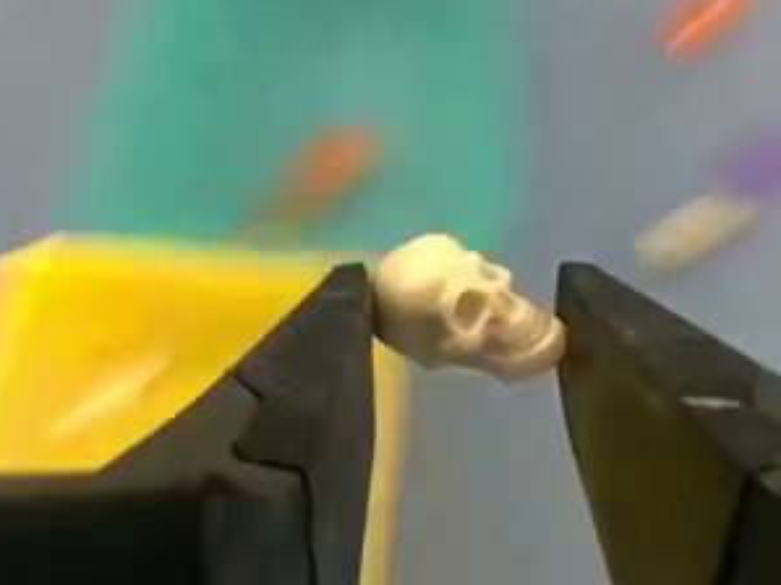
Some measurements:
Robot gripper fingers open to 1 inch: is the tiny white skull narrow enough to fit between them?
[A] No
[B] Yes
[B]
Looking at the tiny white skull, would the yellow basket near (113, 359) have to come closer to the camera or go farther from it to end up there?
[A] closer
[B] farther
[A]
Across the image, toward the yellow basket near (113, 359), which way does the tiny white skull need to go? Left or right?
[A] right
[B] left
[B]
